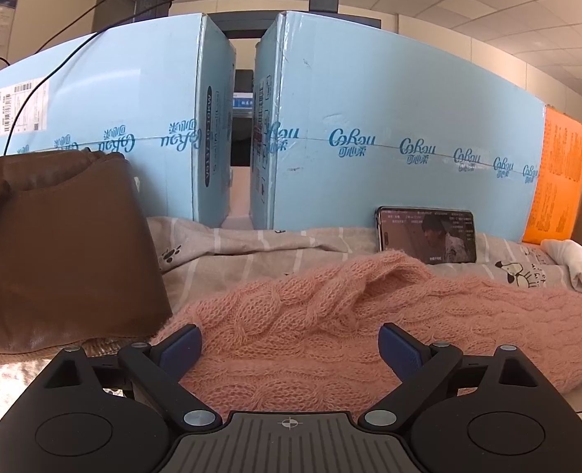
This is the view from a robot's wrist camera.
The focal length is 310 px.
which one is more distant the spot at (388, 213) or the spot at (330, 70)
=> the spot at (388, 213)
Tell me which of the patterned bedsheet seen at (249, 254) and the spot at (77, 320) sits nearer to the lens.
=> the spot at (77, 320)
